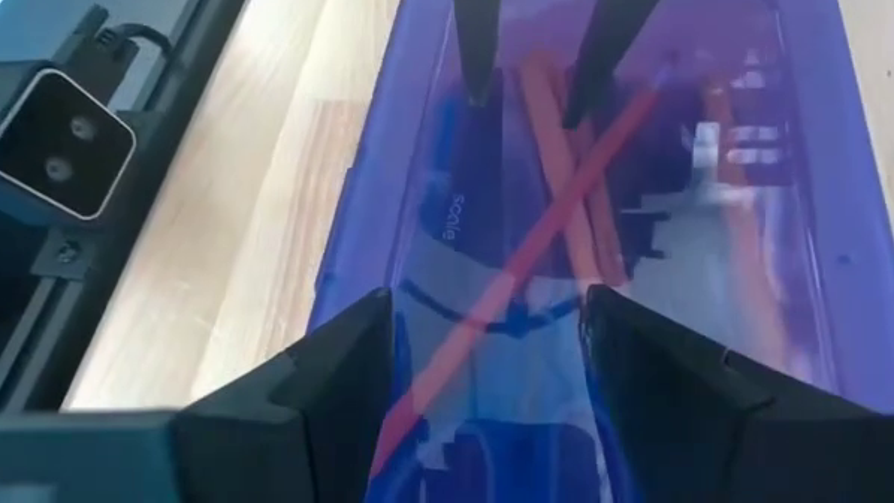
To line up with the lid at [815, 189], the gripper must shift right.
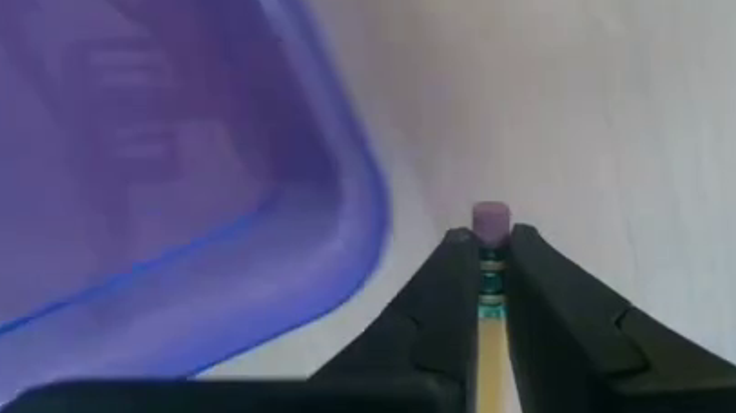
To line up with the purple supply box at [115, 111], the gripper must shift left.
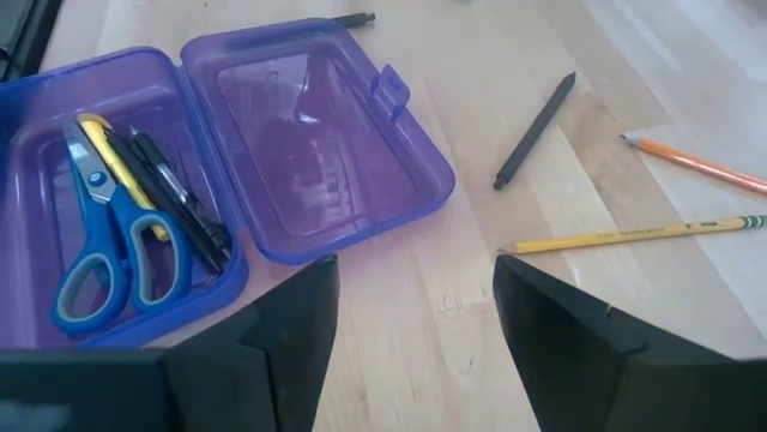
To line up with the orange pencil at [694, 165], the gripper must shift right.
